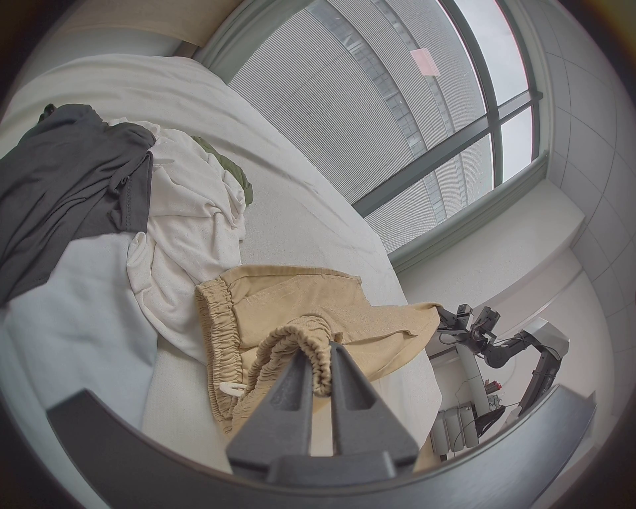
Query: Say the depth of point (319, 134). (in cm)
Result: Roughly 102.6cm.
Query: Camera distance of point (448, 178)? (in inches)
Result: Maybe 49.8in.
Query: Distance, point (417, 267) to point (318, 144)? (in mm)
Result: Roughly 1763mm in a straight line.
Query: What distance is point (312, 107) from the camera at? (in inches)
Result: Maybe 34.9in.
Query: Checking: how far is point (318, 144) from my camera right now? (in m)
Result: Roughly 1.080m.
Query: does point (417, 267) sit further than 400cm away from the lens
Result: No
